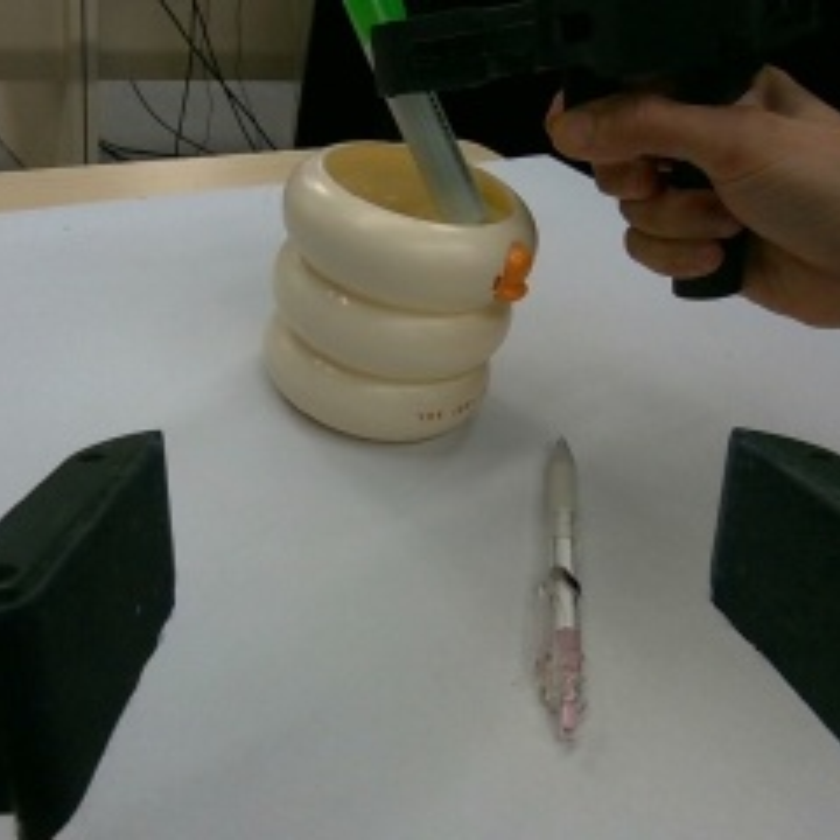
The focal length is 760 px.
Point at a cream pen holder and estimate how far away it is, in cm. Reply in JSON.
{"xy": [397, 285], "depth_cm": 27.1}
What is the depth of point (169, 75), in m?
1.695
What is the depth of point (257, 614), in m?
0.242
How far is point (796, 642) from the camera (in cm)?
9.2
